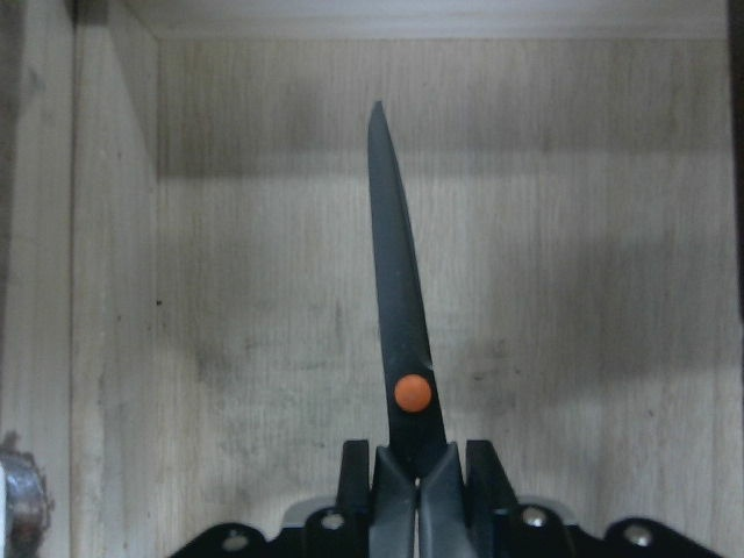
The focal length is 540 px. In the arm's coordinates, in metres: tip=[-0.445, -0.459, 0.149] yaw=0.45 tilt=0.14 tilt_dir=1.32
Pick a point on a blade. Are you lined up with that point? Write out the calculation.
Blade: at (416, 433)
Spot straight below the gripper: (416, 473)
Gap right in the image: about -0.002 m
Gap up in the image: about 0.016 m
Image right, in the arm's axes = (cos(yaw), sin(yaw)) = (cos(0.45), sin(0.45)) = (0.900, 0.435)
Image up, in the arm's axes = (-sin(yaw), cos(yaw)) = (-0.435, 0.900)
Move = gap right * image right + gap up * image up = -0.002 * (0.900, 0.435) + 0.016 * (-0.435, 0.900) = (-0.009, 0.014) m
Goal = tip + move = (-0.445, -0.459) + (-0.009, 0.014) = (-0.454, -0.445) m
Length of the move = sqrt((-0.009)^2 + 0.014^2) = 0.017 m
Lined up (within 0.02 m)? 0.017 < 0.02, so yes
